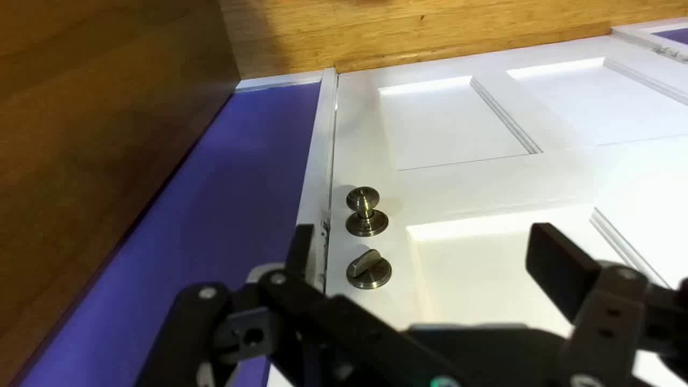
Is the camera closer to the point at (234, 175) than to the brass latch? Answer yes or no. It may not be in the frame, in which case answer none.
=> No
